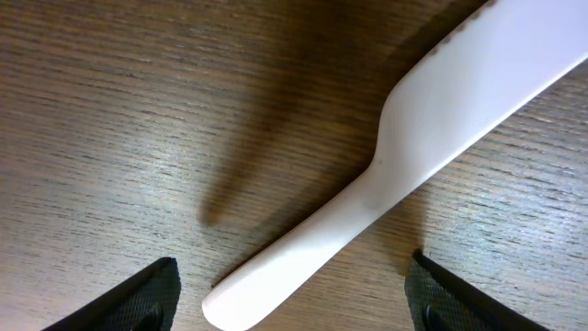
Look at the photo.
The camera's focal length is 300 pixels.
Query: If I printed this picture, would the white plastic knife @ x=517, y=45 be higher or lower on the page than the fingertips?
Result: higher
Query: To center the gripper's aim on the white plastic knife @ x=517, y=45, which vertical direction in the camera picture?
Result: up
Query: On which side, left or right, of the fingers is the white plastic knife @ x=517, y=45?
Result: right
